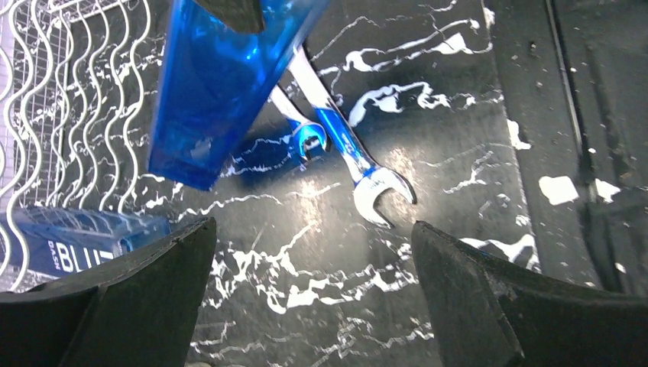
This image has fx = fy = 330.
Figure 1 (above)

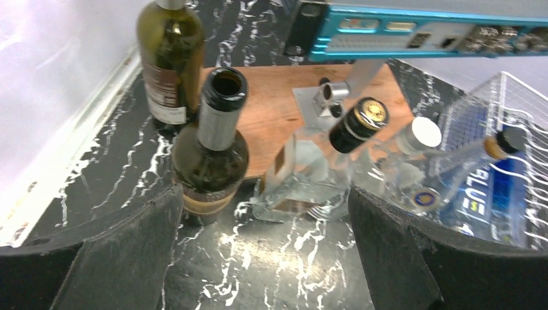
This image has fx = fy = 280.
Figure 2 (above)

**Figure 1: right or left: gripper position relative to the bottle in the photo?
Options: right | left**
right

